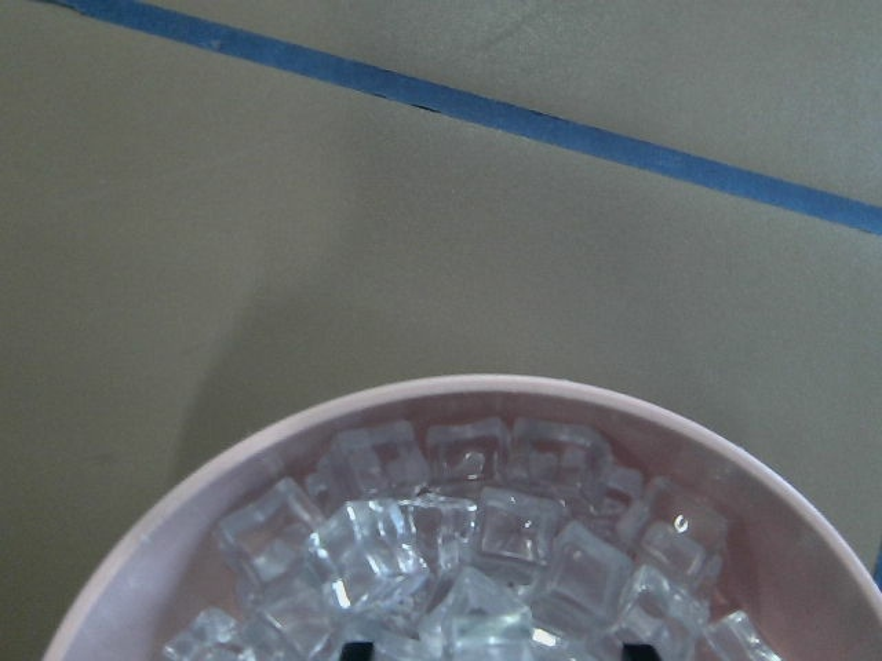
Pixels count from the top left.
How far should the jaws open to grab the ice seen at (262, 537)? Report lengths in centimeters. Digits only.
2.9
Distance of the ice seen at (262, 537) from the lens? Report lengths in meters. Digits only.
0.179
